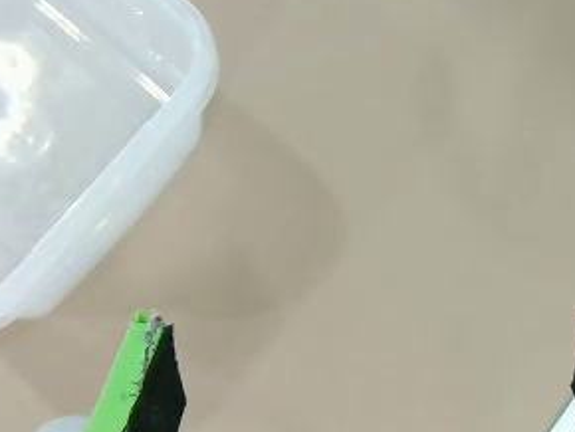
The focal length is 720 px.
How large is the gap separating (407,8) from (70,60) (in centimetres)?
23.9

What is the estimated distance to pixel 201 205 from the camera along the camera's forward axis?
1.480 ft

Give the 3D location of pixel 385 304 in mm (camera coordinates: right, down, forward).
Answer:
(59, 54, 433)

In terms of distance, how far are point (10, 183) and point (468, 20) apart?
33.4cm

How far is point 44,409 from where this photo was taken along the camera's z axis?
0.417 metres

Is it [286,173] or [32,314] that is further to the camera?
[286,173]

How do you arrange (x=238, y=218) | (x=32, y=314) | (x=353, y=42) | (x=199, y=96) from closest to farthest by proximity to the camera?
(x=199, y=96) < (x=32, y=314) < (x=238, y=218) < (x=353, y=42)

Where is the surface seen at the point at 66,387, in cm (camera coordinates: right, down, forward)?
(-13.7, 10.6, 42.2)

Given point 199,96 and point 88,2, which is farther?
point 88,2

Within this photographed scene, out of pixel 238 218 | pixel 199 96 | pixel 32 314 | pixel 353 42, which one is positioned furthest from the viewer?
pixel 353 42

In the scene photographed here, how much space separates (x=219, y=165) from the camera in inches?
18.01

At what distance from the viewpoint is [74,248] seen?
0.341 meters

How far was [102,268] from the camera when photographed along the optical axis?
0.441 m

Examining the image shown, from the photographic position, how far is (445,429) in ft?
1.355

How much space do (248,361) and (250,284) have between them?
0.047 metres

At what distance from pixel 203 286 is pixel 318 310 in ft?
0.234

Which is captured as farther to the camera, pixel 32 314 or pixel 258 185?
pixel 258 185

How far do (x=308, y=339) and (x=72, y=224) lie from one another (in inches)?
6.46

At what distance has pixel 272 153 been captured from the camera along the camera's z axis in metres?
0.459

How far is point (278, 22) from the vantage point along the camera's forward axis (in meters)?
0.484

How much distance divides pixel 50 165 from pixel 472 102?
28.4 centimetres

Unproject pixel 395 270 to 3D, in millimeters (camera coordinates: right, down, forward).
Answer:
(66, 34, 439)

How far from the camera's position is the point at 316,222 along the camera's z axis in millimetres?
447
